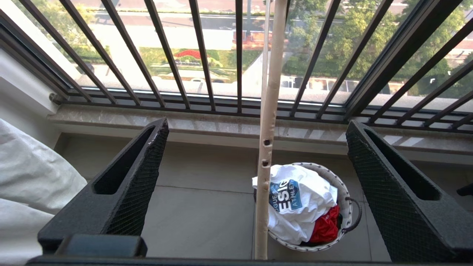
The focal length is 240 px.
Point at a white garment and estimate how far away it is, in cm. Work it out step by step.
Pixel: (303, 194)
Opposite edges: (299, 243), (304, 168)
Size in pixels = sqrt((304 - 299)^2 + (243 - 168)^2) = 75 px
Real size ≈ 29.5 cm
Depth = focal length * real size / size in pixels = 240 * 29.5 / 75 = 94.4 cm
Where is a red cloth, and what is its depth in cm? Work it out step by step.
Pixel: (324, 234)
Opposite edges: (321, 242), (334, 207)
Size in pixels = sqrt((334 - 321)^2 + (242 - 207)^2) = 37 px
Real size ≈ 14.4 cm
Depth = focal length * real size / size in pixels = 240 * 14.4 / 37 = 93.4 cm
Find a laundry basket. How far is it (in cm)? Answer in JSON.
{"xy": [344, 200], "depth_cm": 100.4}
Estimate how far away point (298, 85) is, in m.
0.991
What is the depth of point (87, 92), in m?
1.198
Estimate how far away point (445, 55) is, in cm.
77.4
